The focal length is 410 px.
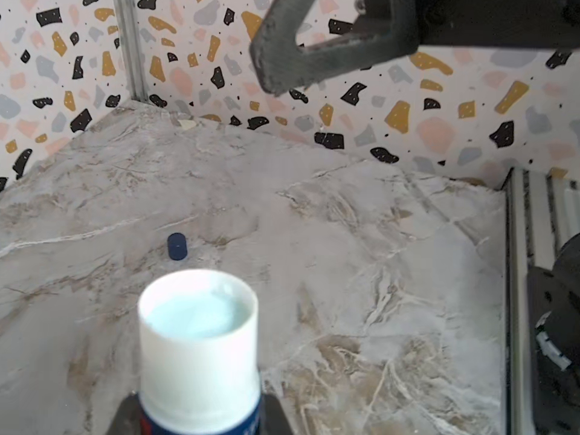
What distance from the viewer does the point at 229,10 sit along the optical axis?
0.719 metres

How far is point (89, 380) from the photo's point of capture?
0.396m

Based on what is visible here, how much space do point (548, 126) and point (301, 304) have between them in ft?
1.520

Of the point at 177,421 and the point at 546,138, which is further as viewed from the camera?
the point at 546,138

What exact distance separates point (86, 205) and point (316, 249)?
34.7 cm

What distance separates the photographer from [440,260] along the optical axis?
1.877ft

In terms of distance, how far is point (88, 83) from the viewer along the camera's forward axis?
72.9 cm

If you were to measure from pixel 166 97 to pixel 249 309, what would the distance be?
2.888 feet

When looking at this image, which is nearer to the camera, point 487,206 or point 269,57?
point 269,57

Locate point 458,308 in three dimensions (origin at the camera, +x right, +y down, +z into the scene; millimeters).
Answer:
(182, 95, 521)

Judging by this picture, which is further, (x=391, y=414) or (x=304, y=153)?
(x=304, y=153)

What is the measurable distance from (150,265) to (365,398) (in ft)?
0.930

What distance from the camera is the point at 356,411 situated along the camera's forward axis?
41.8cm

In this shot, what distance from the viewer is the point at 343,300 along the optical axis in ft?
1.665

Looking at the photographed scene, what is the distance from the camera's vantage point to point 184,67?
2.664ft

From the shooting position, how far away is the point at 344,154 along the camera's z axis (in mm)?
722

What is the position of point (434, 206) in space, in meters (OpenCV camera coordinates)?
(0.199, -0.017, 0.648)

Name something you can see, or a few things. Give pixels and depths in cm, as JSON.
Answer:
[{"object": "glue stick", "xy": [201, 376], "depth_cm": 7.2}, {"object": "small dark blue cap", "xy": [177, 246], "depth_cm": 51.3}]
